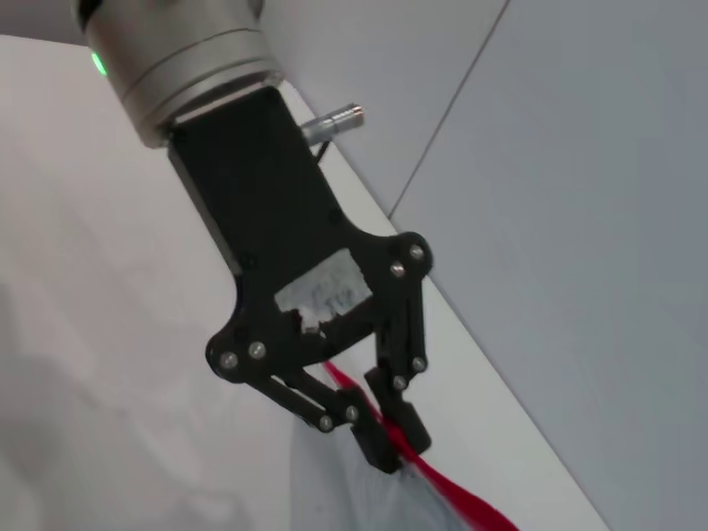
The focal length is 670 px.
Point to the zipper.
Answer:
(465, 503)

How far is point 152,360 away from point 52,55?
0.36 meters

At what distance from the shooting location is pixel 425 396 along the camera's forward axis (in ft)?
1.65

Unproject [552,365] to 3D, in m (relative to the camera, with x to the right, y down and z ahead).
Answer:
(0.148, 0.076, 0.520)

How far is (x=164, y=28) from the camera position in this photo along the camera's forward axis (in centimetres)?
20.9

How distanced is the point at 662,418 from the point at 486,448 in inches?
4.73

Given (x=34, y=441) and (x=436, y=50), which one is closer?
(x=34, y=441)

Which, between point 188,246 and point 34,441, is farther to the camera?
point 188,246

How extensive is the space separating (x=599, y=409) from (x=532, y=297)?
0.10m

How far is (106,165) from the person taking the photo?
1.785 ft

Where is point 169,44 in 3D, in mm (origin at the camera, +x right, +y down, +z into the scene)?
(-59, -69, 209)

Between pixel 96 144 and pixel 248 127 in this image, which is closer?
pixel 248 127

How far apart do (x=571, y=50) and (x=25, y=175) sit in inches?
16.08

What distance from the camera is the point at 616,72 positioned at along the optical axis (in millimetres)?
460

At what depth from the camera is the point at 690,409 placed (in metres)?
0.43

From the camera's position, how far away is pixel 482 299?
0.57 m

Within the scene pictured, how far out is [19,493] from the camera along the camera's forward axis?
33.4 cm

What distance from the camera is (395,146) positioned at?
66.0 cm
